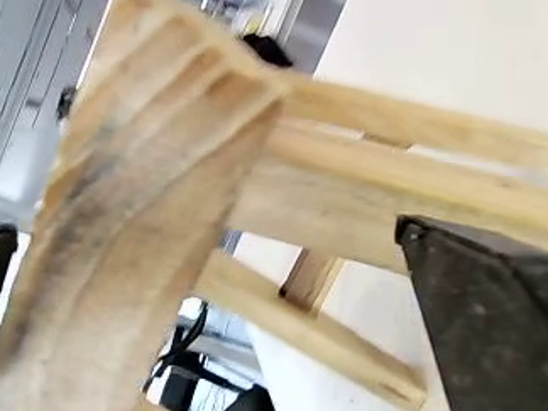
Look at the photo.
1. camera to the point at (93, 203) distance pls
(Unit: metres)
0.084 m
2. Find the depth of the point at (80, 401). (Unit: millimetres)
87 mm
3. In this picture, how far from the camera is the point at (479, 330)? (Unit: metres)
0.077 m
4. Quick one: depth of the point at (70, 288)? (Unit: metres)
0.084 m
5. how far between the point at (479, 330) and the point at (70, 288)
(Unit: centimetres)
6.3 cm
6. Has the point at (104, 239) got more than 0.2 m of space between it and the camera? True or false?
false
